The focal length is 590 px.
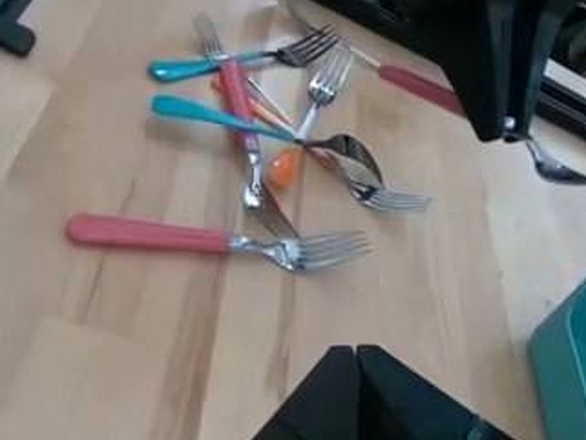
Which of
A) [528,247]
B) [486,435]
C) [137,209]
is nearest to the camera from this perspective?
[486,435]

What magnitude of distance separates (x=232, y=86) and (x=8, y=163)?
0.622ft

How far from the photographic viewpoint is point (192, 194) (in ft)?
1.313

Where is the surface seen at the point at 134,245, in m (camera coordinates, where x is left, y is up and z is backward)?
(0.094, -0.016, -0.351)

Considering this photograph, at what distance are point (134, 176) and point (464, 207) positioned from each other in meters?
0.300

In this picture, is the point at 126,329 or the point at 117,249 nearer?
the point at 126,329

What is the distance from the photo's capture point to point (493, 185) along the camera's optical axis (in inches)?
23.11

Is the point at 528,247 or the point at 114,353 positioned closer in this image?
the point at 114,353

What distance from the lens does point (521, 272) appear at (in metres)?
0.515

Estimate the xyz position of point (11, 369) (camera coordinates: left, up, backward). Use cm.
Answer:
(13.4, -7.2, -27.8)

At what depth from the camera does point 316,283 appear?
0.400 m

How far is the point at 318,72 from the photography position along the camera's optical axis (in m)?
0.565

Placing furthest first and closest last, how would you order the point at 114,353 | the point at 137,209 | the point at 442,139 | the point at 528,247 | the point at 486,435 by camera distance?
the point at 442,139
the point at 528,247
the point at 137,209
the point at 114,353
the point at 486,435

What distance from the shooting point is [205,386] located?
31.7 centimetres

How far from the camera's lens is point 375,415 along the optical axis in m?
0.084

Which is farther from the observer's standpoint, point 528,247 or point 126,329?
point 528,247

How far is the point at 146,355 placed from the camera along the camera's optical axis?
313 mm

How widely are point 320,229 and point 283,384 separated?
13.5 cm

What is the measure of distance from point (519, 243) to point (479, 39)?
0.319 meters

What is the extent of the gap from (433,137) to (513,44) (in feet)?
1.018

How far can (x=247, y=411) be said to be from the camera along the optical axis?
1.041ft

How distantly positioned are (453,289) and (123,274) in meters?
0.255

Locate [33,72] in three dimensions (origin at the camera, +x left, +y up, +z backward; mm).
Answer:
(175, 99, -406)
